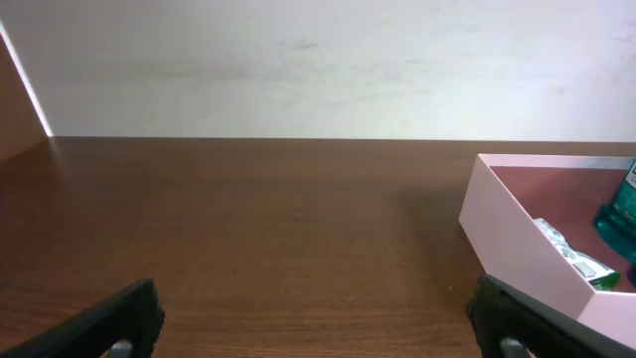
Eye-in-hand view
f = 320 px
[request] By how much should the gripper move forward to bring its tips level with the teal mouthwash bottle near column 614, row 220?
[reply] ~8.8 inches
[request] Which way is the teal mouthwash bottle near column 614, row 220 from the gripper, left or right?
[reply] right
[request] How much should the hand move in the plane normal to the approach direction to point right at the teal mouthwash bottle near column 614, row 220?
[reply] right by 12.7 inches and down by 4.8 inches
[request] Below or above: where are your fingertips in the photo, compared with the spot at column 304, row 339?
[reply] above
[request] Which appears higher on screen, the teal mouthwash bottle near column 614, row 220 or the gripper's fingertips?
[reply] the teal mouthwash bottle near column 614, row 220
